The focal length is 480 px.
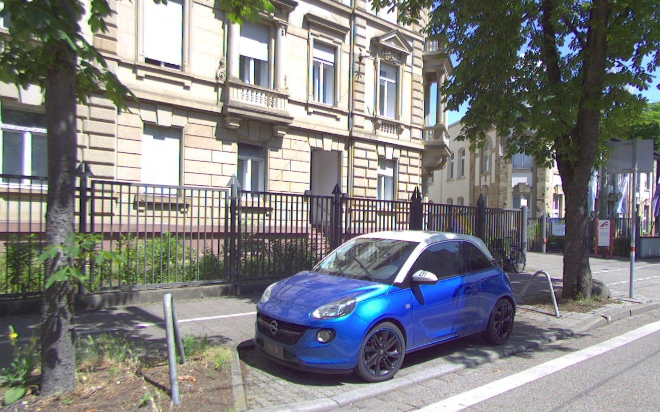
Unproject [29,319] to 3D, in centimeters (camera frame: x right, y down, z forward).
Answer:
(-413, 151, 669)

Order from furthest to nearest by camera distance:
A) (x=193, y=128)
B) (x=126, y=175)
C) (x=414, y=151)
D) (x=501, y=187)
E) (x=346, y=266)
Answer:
(x=501, y=187)
(x=414, y=151)
(x=193, y=128)
(x=126, y=175)
(x=346, y=266)

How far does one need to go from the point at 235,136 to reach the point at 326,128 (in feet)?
12.0

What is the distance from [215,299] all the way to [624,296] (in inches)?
335

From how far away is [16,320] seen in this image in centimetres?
660

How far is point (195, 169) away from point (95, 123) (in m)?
2.98

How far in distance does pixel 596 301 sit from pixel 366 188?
11.2 metres

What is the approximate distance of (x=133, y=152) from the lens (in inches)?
541

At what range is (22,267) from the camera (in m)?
8.79

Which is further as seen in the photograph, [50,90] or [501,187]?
[501,187]

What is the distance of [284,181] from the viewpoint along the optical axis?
55.2ft

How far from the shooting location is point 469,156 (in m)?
33.9

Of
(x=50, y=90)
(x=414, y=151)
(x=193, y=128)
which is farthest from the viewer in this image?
(x=414, y=151)

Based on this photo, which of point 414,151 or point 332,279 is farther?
point 414,151

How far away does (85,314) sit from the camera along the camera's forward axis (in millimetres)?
7115

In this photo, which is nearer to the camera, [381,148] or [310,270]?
[310,270]

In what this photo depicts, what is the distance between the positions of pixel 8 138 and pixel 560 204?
2890cm

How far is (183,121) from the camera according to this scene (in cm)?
1467

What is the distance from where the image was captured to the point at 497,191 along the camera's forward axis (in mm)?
29635

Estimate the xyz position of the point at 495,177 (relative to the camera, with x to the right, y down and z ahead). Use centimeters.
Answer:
(1064, -174, 3027)

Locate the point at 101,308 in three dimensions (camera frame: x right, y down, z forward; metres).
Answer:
(-3.50, 1.53, 7.45)

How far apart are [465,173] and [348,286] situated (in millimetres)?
31210

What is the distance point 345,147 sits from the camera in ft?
61.1
